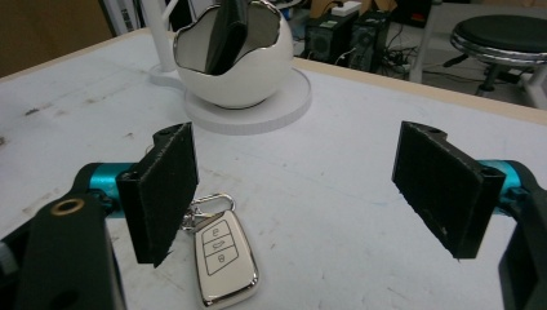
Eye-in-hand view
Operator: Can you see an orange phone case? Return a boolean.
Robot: False
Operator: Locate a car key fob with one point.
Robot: (222, 262)
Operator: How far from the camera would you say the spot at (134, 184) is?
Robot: 7.1 cm.
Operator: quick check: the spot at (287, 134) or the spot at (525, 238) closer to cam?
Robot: The spot at (525, 238).
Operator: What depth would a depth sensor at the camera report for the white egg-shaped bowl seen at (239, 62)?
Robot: 26.7 cm.
